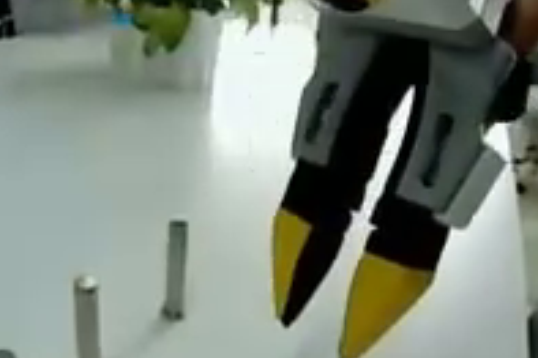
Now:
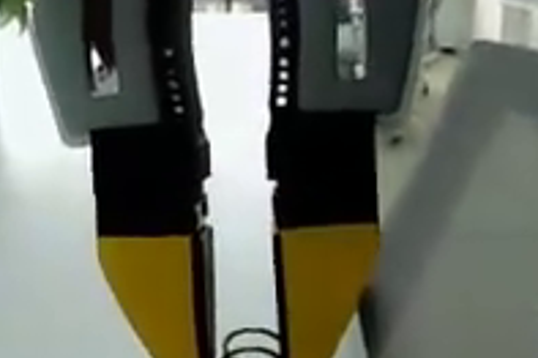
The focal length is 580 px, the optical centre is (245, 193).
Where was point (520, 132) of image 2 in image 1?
out of view
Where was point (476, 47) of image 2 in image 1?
out of view
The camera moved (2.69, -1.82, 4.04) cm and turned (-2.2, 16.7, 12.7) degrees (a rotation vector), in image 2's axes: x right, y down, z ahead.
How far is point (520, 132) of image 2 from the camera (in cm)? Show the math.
In image 1: out of view, so can't triangulate
Depth ≈ 26.2 cm
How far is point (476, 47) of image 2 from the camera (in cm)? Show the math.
In image 1: out of view, so can't triangulate
Depth ≈ 30.0 cm
